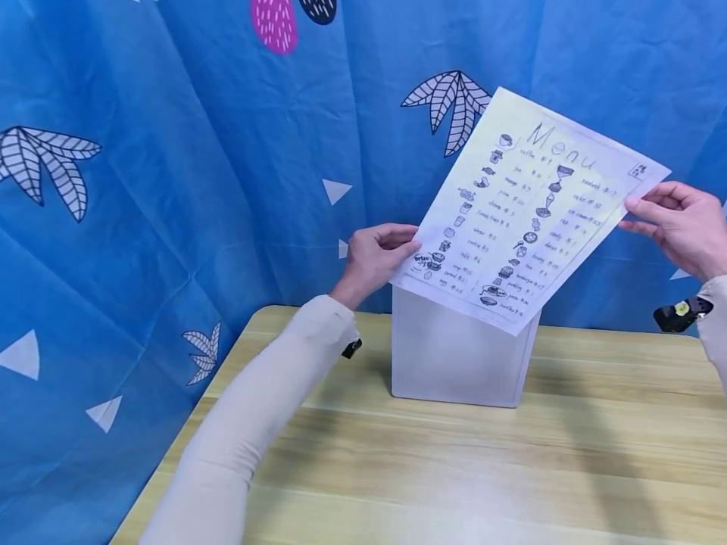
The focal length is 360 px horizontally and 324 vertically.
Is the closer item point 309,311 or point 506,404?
point 309,311

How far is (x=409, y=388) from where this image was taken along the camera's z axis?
0.635 meters

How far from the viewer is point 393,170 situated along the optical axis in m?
0.570

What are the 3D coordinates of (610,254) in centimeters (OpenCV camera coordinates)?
(43.1, -3.5, 58.5)

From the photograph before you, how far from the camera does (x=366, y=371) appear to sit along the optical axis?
71.4 cm

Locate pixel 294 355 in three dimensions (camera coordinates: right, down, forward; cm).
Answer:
(-6.9, 9.3, 36.9)

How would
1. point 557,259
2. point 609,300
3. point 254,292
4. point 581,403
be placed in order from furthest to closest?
1. point 254,292
2. point 609,300
3. point 581,403
4. point 557,259

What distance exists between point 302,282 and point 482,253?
46.2 centimetres

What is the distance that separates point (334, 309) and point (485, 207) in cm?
23.5

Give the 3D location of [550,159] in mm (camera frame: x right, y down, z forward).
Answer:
(217, -146, 396)

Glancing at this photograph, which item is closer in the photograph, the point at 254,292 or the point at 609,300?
the point at 609,300

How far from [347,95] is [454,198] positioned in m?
0.228

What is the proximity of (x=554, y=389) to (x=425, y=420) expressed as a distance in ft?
0.816

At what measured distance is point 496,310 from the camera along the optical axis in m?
0.494

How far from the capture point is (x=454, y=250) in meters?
0.472

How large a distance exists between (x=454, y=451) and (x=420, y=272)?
346mm

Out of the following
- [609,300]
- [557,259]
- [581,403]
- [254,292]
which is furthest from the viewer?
[254,292]

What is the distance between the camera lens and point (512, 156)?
40.8cm

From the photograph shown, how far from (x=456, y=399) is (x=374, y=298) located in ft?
0.873

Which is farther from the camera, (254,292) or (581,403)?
(254,292)

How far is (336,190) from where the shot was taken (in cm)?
61.5

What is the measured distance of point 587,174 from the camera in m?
0.389

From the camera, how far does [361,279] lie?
0.420 m
